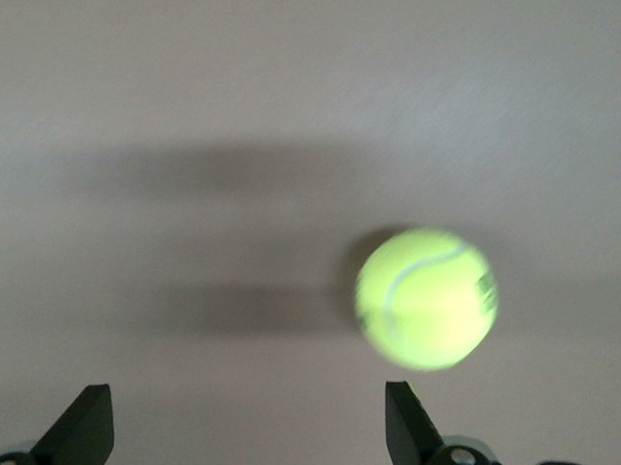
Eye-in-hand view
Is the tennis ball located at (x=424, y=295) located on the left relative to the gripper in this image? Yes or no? No.
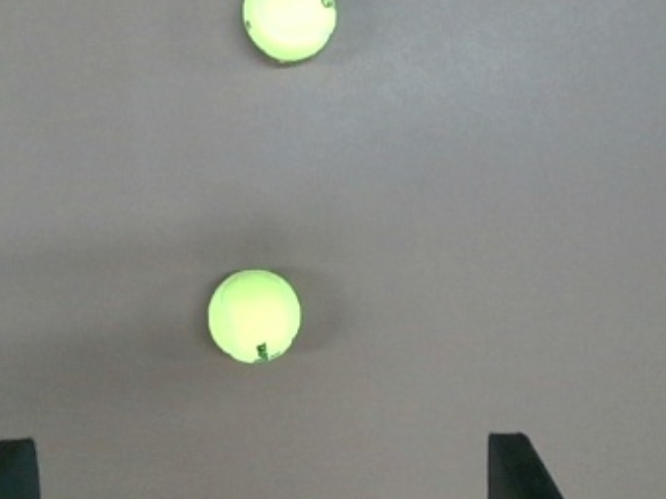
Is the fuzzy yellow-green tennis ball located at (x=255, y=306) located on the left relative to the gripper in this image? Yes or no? Yes.
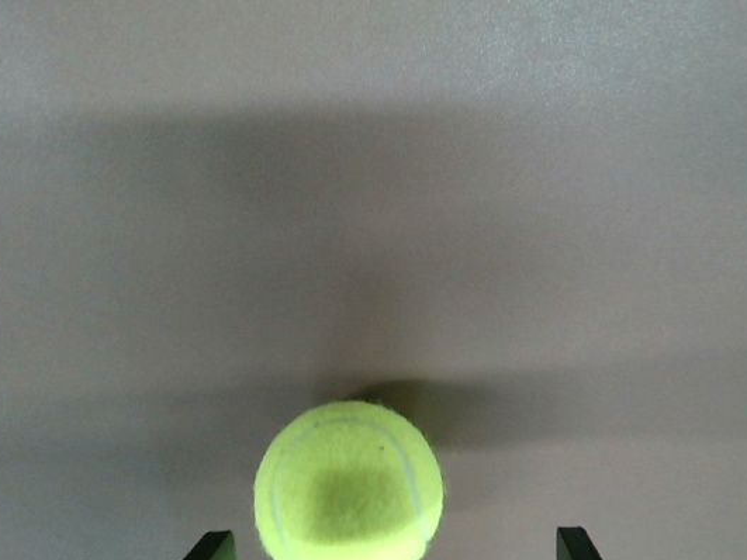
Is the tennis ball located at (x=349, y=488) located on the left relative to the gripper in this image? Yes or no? Yes.
